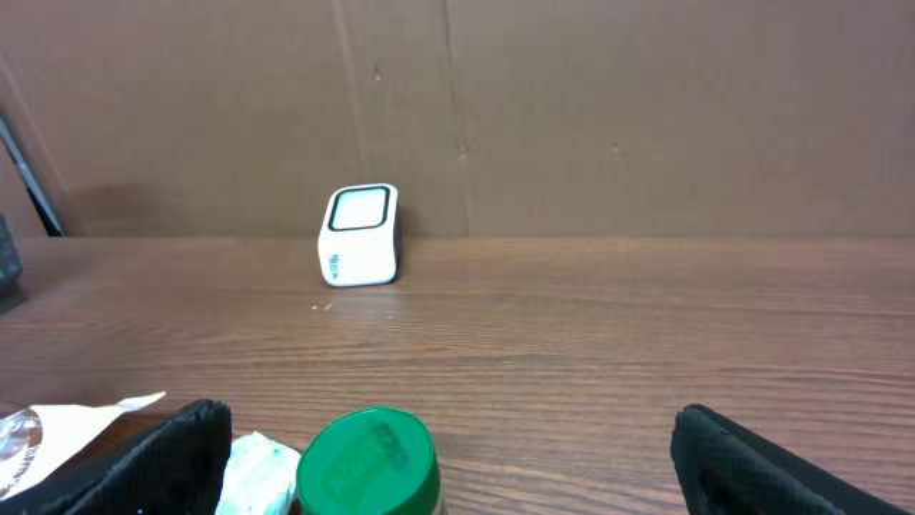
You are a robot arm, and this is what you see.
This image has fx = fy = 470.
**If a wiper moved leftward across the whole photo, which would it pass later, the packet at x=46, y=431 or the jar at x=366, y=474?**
The packet

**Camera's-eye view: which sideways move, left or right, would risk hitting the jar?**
Left

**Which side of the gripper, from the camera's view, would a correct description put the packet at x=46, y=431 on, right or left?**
Left

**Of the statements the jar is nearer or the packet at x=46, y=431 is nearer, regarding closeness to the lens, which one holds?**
The jar is nearer

